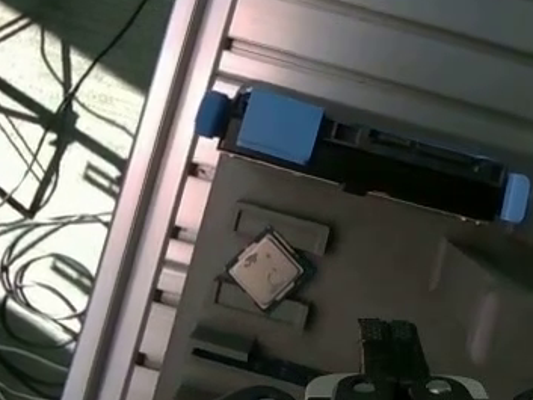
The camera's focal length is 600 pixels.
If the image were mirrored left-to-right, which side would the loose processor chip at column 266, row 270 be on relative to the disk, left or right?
Right.
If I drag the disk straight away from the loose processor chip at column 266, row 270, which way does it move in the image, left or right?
Right.
